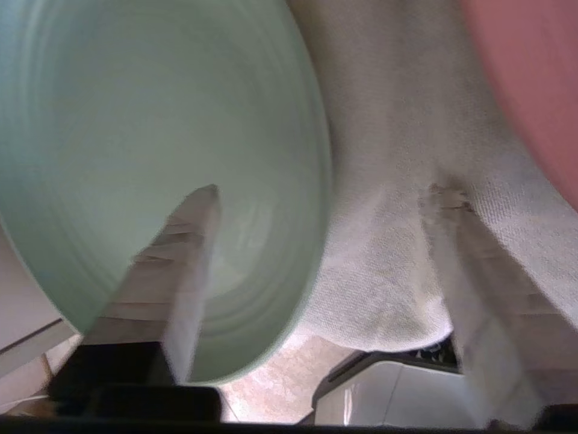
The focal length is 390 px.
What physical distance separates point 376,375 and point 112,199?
37.4cm

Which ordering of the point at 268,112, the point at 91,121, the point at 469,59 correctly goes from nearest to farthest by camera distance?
the point at 469,59 < the point at 268,112 < the point at 91,121

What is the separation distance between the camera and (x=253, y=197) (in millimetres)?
140

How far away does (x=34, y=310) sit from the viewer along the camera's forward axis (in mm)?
254

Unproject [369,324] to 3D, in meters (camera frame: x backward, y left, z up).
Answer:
(-0.164, -0.034, -0.046)

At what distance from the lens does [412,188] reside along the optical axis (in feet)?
0.404

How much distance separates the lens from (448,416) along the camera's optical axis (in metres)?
0.413

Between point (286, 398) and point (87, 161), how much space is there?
874 mm

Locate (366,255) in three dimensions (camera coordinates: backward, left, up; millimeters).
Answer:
(-150, -30, -15)

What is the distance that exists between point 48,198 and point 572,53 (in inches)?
7.92

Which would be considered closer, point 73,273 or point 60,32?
point 60,32

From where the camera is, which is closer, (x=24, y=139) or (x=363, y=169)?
(x=363, y=169)

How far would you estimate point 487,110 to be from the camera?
0.098 m

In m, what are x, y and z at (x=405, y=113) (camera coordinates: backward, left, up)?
(-0.111, -0.034, 0.030)

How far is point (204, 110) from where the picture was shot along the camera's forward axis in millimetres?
135

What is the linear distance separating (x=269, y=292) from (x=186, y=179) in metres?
0.054

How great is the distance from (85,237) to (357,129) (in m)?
0.141

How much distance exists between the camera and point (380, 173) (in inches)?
4.94

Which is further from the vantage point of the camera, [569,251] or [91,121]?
[91,121]

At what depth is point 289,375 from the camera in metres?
0.881

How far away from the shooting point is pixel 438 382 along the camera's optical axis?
15.96 inches

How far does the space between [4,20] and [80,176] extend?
0.065 m

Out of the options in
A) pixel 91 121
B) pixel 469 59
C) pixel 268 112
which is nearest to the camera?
pixel 469 59
